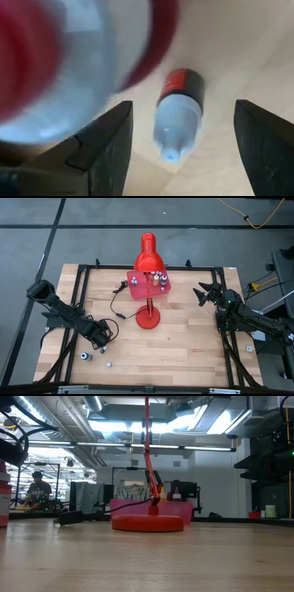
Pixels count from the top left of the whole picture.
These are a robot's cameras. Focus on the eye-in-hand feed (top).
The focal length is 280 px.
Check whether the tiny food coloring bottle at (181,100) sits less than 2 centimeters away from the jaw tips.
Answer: yep
